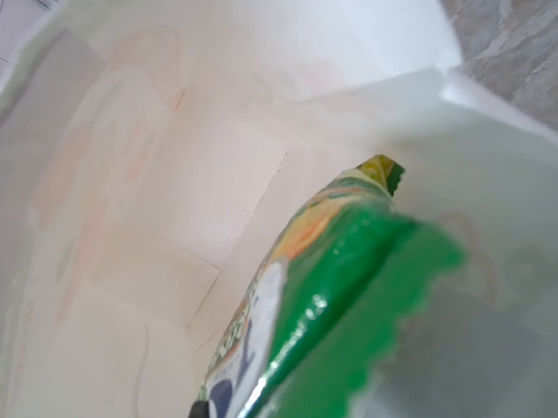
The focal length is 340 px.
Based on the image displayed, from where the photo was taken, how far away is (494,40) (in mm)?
283

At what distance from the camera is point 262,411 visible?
6.7cm

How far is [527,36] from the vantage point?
27.3 cm

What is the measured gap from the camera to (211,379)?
3.52 inches

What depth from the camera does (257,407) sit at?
6.8 centimetres

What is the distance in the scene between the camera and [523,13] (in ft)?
0.92

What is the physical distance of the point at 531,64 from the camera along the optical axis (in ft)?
0.88

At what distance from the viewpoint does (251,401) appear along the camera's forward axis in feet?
0.23

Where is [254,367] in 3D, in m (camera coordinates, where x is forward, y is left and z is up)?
(0.073, 0.006, -0.032)

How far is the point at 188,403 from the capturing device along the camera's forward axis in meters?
0.20
